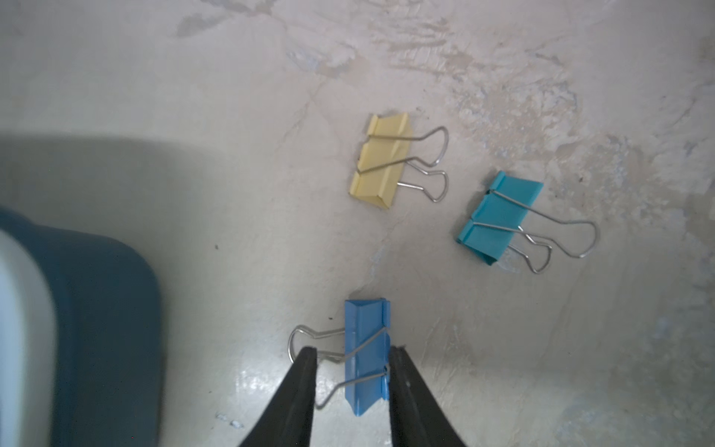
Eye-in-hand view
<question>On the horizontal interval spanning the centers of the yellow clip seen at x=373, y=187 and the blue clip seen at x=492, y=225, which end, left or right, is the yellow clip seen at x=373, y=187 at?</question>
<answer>left</answer>
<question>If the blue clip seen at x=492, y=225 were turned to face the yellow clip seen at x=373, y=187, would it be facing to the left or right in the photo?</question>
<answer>left</answer>
